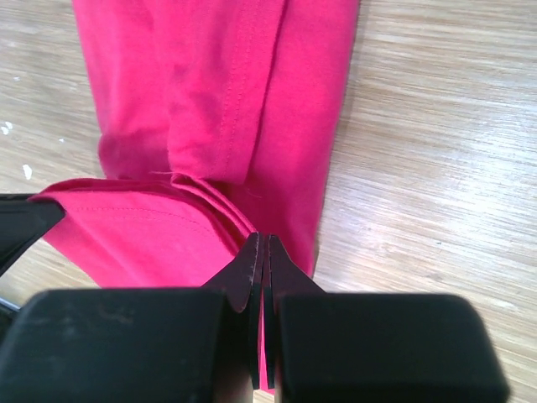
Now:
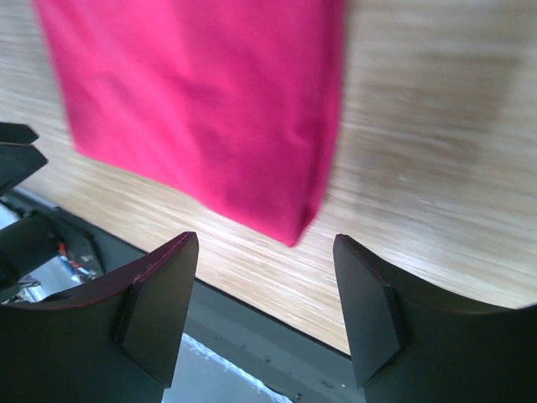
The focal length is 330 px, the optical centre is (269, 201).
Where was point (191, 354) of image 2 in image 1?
out of view
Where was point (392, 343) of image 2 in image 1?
on the gripper
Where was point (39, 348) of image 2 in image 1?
on the gripper
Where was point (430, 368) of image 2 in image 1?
on the gripper
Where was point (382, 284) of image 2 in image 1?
on the gripper
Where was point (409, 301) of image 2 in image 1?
on the gripper
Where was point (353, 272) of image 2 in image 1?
on the gripper
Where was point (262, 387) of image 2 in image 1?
out of view
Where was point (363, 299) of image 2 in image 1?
on the gripper
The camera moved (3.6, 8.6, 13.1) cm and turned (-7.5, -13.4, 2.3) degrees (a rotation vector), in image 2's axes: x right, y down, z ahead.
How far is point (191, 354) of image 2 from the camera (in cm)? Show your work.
Same point in image 1: out of view, so can't triangulate
Depth by eye ≈ 39.7 cm
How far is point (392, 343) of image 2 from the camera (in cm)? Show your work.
Same point in image 1: it moves with the camera, so can't triangulate
Depth by eye ≈ 7.8 cm
